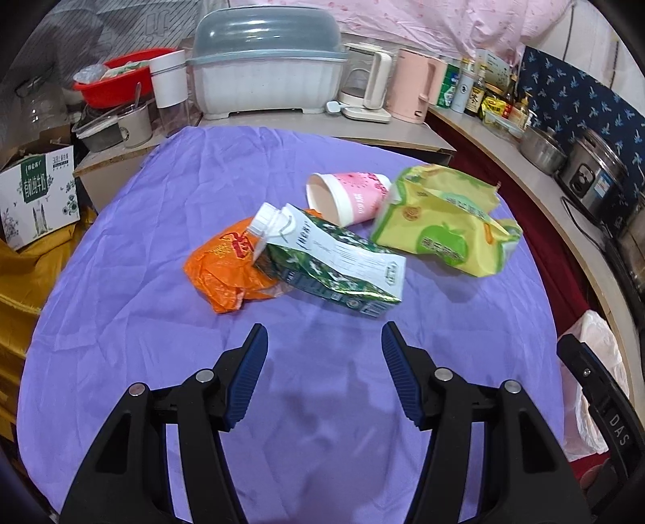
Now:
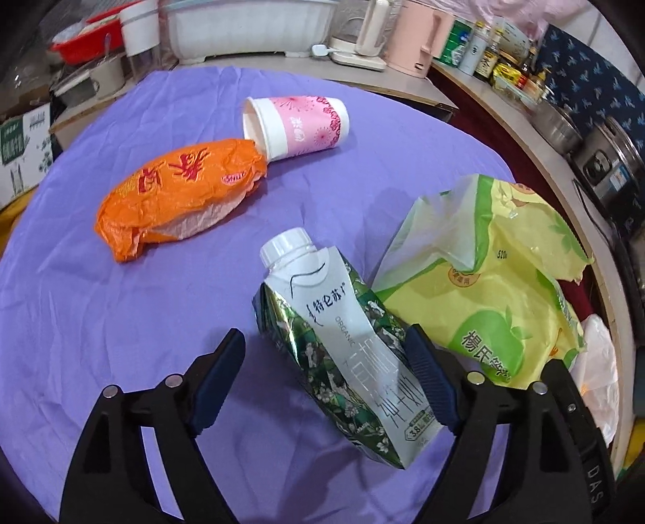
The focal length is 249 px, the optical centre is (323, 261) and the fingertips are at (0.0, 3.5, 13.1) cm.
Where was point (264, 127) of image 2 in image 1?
[337, 202]
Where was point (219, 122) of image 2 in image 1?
[278, 186]
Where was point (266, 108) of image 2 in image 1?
[335, 184]
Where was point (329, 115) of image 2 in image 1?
[380, 191]
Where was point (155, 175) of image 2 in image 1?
[246, 241]
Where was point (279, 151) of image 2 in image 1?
[347, 222]
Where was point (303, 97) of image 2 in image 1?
[358, 174]
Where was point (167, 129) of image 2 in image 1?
[230, 190]
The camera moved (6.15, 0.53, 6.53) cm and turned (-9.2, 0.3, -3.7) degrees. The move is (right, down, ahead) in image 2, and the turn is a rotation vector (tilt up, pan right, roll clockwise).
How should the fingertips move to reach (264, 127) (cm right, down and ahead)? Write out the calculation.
In image 1: (337, 202)
Lens distortion: too large to triangulate
Estimated depth ≈ 16.4 cm
Right of the camera ≈ -4.5 cm
Down from the camera ≈ -10.1 cm
Offset = (right, down, depth) − fingertips = (-4.5, -10.1, 16.4) − (0.0, 3.5, 13.1) = (-4.5, -13.6, 3.3) cm
Between the fingers? no
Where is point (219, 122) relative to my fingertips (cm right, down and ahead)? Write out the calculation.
In image 1: (278, 186)
Lens distortion: too large to triangulate
Estimated depth ≈ 22.6 cm
Right of the camera ≈ -11.4 cm
Down from the camera ≈ -15.4 cm
Offset = (right, down, depth) − fingertips = (-11.4, -15.4, 22.6) − (0.0, 3.5, 13.1) = (-11.4, -18.9, 9.5) cm
Between the fingers? no
